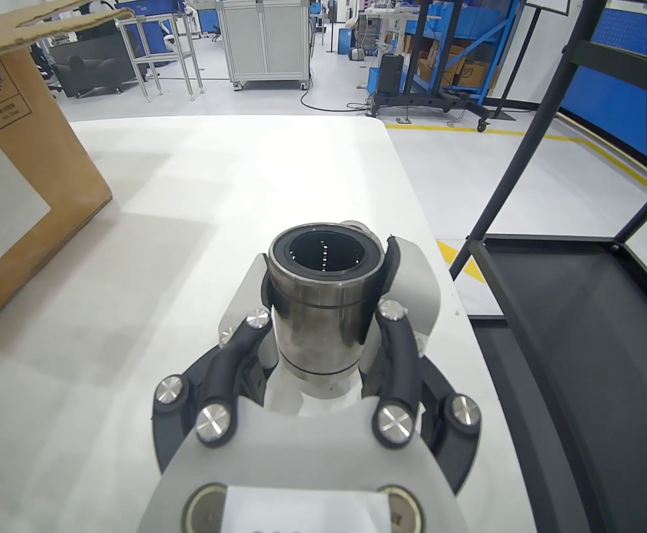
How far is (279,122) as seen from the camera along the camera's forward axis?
0.395 metres

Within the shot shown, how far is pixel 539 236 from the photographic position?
52.1 cm

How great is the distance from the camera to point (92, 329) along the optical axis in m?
0.165

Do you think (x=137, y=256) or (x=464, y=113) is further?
(x=464, y=113)

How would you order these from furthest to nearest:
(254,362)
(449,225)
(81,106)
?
(81,106) > (449,225) > (254,362)

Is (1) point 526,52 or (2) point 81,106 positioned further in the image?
(2) point 81,106

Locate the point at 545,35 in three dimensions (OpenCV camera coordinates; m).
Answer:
(2.217, -2.137, 1.913)

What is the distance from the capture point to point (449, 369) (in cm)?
15.2

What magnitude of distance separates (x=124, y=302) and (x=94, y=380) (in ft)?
0.189

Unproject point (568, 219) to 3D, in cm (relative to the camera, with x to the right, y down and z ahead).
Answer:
(144.6, -22.2, 123.1)

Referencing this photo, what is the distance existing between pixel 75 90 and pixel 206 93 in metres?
1.906

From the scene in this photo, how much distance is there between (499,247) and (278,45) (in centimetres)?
331.2

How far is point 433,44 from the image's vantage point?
7.448 feet

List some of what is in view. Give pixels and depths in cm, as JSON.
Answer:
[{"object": "steel hollow cylinder", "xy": [323, 303], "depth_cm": 9.3}]

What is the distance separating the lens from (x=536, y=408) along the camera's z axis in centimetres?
64.4

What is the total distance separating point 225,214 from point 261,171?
8.5 cm

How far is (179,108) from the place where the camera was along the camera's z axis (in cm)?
240.0

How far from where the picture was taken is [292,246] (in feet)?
0.360
